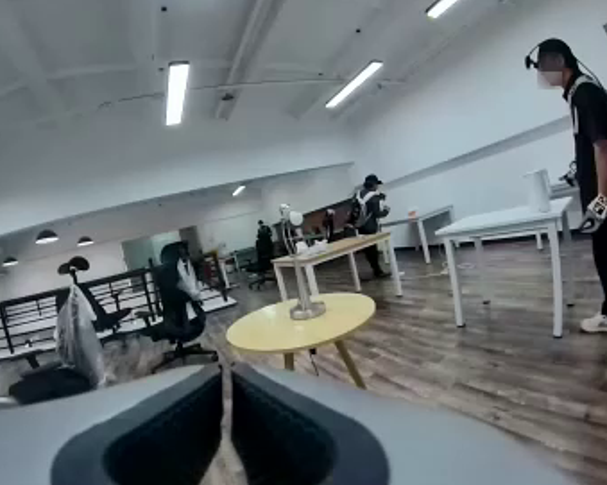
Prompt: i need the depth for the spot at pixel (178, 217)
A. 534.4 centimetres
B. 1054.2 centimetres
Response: A. 534.4 centimetres

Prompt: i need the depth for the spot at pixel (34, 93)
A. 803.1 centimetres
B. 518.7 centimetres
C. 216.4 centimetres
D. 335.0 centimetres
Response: C. 216.4 centimetres

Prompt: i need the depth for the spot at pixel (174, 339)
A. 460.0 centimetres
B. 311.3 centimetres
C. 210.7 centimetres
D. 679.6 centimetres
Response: C. 210.7 centimetres

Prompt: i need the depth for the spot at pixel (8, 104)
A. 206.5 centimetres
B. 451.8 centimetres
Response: A. 206.5 centimetres

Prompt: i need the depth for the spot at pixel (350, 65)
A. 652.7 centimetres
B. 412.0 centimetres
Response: B. 412.0 centimetres

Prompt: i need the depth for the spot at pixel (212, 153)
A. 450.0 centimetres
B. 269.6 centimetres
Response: A. 450.0 centimetres

